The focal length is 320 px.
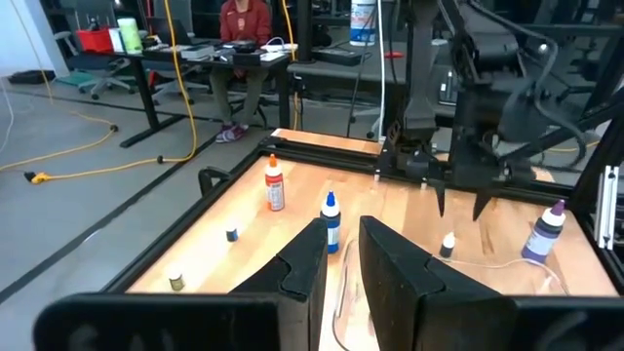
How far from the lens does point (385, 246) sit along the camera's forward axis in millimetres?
82

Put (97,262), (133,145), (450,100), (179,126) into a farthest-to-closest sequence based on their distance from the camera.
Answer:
(179,126)
(133,145)
(97,262)
(450,100)

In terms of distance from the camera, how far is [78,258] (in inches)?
66.50

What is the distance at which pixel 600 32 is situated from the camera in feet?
9.564

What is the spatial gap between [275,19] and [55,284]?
7.791 ft

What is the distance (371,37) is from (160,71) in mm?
3150

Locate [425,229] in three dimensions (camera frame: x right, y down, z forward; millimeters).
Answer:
(227, 105, 647)

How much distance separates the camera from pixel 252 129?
129.68 inches

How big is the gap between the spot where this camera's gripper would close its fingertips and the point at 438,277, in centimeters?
4.7

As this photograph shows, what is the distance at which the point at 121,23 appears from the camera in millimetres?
2235

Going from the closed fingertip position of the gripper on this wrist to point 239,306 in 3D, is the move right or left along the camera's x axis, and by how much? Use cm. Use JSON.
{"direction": "left", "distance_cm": 1.9}

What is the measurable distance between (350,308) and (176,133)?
10.144 feet

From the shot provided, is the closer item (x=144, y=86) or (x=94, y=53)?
(x=94, y=53)

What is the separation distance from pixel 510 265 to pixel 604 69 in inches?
141.31

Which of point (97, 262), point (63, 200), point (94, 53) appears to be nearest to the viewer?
point (97, 262)

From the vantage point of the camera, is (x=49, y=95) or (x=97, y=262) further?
(x=49, y=95)

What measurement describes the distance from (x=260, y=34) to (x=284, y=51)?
0.228 meters

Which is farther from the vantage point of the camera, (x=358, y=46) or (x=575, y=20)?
(x=575, y=20)

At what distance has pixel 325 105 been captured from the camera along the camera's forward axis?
3.644 m

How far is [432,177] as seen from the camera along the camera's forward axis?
53.5cm

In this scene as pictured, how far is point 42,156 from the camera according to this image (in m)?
2.598

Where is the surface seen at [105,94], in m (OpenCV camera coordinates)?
(-2.720, -1.098, 4.065)

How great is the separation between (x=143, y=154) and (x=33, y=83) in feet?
9.940

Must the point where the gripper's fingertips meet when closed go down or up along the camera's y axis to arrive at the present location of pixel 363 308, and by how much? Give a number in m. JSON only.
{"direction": "down", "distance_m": 0.178}

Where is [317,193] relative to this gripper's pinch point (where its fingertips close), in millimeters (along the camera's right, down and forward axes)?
(-5, 16, 635)

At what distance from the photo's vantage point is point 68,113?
3.432m

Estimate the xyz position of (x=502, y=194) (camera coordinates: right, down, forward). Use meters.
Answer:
(0.455, 0.039, 0.762)
